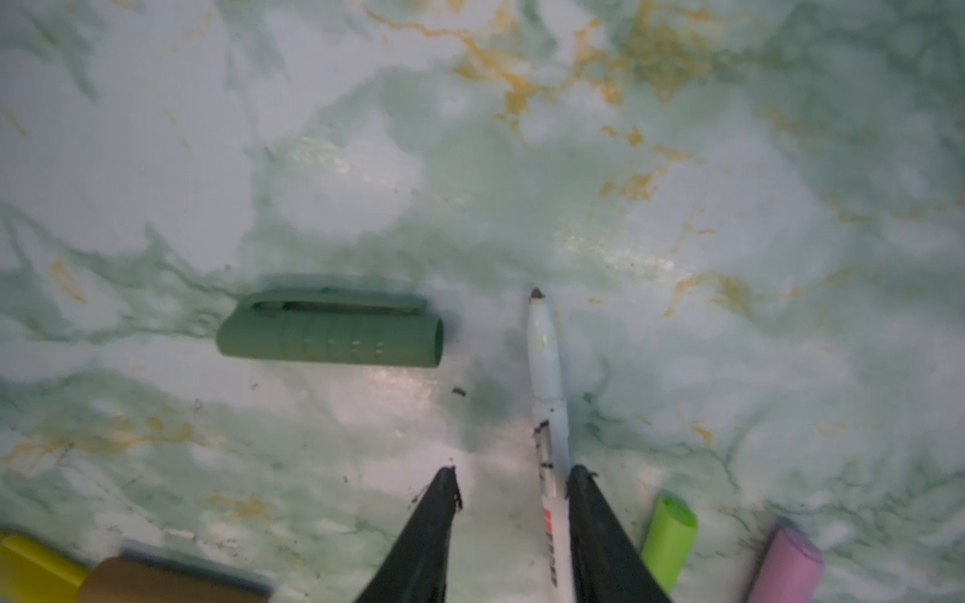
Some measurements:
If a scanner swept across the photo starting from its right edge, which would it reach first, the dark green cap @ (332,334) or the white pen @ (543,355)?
the white pen
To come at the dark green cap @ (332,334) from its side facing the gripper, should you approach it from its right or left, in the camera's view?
right
